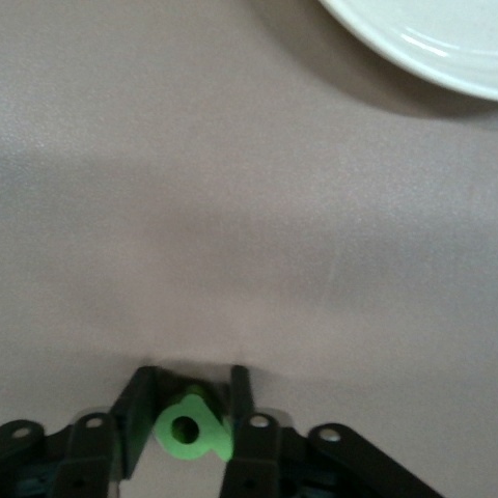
How much lateral travel brings the tool tip in line with the cream plate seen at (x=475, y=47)? Measure in centimetres. Format: JSON Positive means right.
Answer: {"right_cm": 9.5}
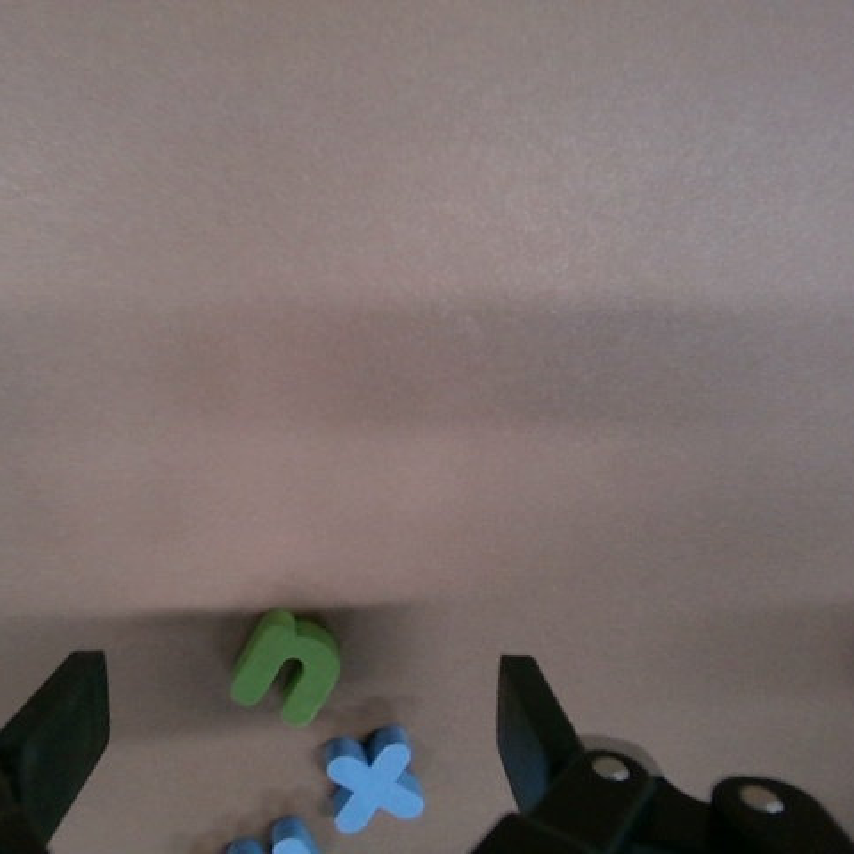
How much lateral travel brings the tool tip in line with the small green foam letter? Measure in centimetres. Format: JSON Count right as positive.
Answer: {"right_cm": -0.5}
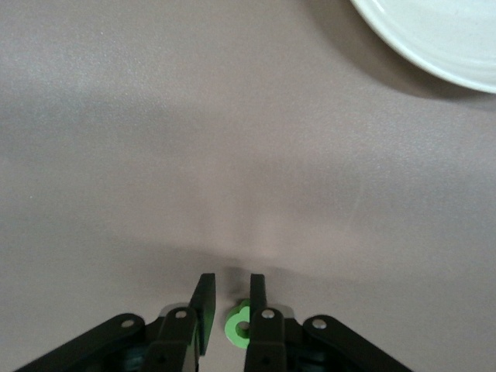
How much lateral travel brings the tool tip in line with the cream plate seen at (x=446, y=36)? Measure in centimetres. Format: JSON Use signs: + is right.
Answer: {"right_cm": 10.2}
